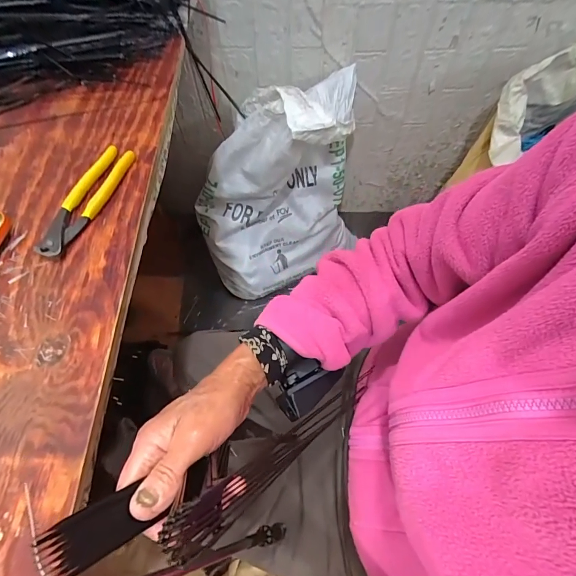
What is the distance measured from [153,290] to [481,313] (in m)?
1.122

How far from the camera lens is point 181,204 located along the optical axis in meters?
1.411

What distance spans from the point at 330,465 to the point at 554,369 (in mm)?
353

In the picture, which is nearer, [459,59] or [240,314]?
[459,59]

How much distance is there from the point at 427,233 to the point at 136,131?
0.415 m

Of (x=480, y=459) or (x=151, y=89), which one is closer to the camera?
(x=480, y=459)

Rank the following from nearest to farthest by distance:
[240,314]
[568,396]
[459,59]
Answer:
[568,396]
[459,59]
[240,314]

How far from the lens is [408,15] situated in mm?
768

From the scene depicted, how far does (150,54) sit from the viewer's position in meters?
0.583

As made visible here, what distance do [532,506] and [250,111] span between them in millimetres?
818

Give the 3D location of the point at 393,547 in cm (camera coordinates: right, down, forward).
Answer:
(9.8, 24.1, 33.0)

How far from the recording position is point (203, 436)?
26.0cm

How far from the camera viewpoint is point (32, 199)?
1.450 ft

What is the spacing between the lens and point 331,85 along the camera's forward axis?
0.829 meters

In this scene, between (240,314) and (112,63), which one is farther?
(240,314)

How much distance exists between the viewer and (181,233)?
120.6 cm

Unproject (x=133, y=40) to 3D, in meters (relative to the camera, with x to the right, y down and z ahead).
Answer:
(-0.248, -0.398, 0.572)

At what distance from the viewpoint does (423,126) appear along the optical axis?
105.5 centimetres

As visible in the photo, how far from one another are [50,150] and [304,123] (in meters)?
0.413

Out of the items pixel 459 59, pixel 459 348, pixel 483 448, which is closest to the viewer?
pixel 483 448

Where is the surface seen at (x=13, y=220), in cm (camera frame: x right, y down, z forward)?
(-32.7, -8.0, 42.4)

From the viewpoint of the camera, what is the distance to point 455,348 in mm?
233

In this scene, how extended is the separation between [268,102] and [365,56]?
13.25 inches
